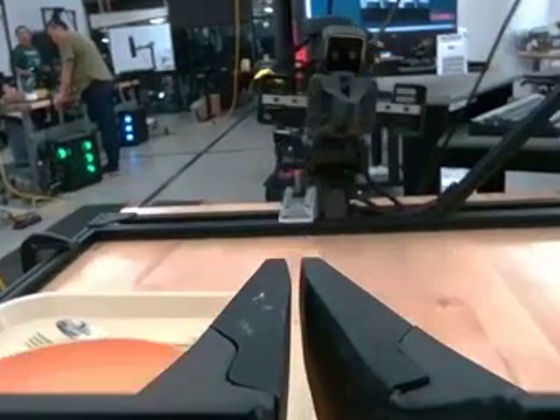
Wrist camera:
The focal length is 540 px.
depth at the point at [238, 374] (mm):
62
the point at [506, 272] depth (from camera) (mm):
607
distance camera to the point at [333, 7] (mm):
1066
